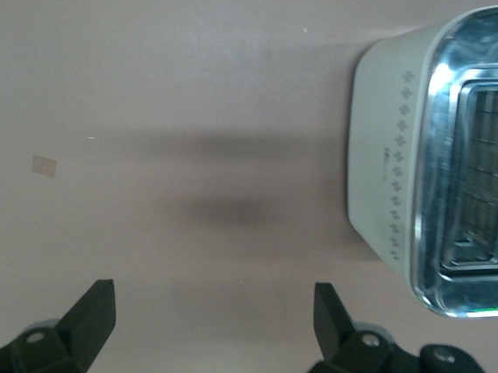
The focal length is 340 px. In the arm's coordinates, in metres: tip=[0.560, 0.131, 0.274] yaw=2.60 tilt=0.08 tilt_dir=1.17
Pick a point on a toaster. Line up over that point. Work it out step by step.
Toaster: at (433, 176)
Going straight down, the gripper lands at: (226, 171)
Error right in the picture ≈ 0.162 m
Error up in the picture ≈ 0.032 m
Picture right, in the arm's axes = (cos(yaw), sin(yaw)) = (cos(2.60), sin(2.60)) = (-0.857, 0.516)
Picture up, in the arm's axes = (-sin(yaw), cos(yaw)) = (-0.516, -0.857)
Move = error right · picture right + error up · picture up = 0.162 · (-0.857, 0.516) + 0.032 · (-0.516, -0.857) = (-0.155, 0.056) m
Goal = tip + move = (0.560, 0.131) + (-0.155, 0.056) = (0.405, 0.187) m
Distance to move = √((-0.155)² + 0.056²) = 0.165 m
Lined up before moving (within 0.02 m)? 0.165 ≥ 0.02, so no
